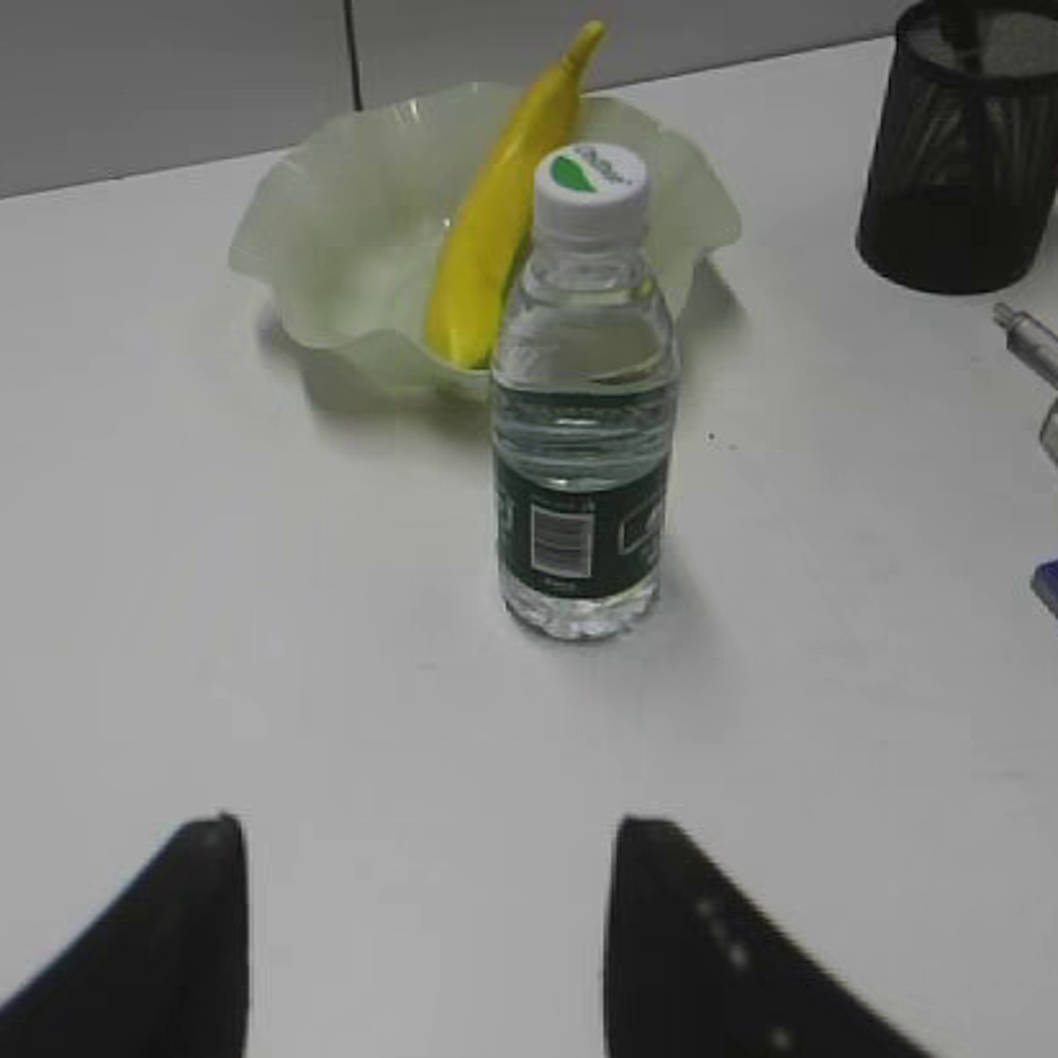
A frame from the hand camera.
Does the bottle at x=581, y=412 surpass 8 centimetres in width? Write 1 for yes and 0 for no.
0

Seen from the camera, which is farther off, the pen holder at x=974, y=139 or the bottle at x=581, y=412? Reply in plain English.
Measured from the camera, the farther of the pen holder at x=974, y=139 and the bottle at x=581, y=412 is the pen holder.

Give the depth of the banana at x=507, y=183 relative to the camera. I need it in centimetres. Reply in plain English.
In camera coordinates, the banana at x=507, y=183 has a depth of 56.9 centimetres.

